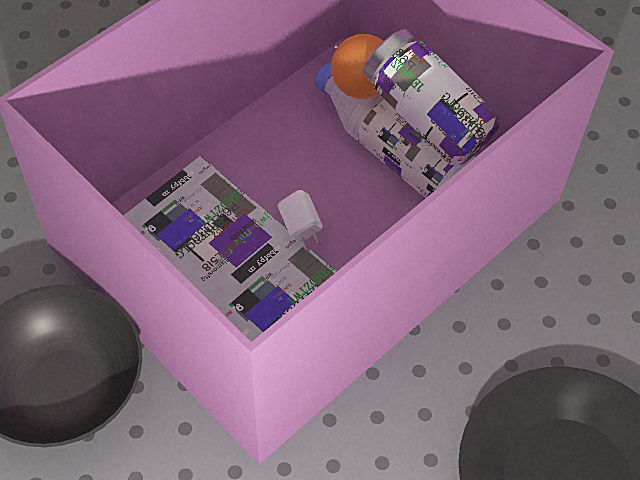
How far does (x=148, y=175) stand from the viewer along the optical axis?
1.101 meters

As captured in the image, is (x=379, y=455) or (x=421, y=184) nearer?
(x=379, y=455)

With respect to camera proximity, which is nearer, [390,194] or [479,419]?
[479,419]

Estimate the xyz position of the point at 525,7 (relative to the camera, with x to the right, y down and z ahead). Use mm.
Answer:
(177, -200, 958)

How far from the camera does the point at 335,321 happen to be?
853mm

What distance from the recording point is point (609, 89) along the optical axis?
1.178 meters

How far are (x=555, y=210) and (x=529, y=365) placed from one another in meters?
0.173

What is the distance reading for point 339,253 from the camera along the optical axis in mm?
1062

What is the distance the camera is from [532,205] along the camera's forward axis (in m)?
1.044

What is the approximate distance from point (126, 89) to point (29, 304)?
0.209m

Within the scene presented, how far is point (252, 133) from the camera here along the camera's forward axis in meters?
1.134

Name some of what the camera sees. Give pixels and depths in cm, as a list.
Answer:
- jar (431, 97): 97.2 cm

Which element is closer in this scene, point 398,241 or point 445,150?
point 398,241

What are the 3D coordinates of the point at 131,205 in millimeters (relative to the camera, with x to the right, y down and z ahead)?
(-184, -34, 1085)

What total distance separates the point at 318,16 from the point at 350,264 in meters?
0.415

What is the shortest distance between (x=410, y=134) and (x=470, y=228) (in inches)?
5.97

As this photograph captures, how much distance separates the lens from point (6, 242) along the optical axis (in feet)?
3.491

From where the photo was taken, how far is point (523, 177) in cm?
96.4
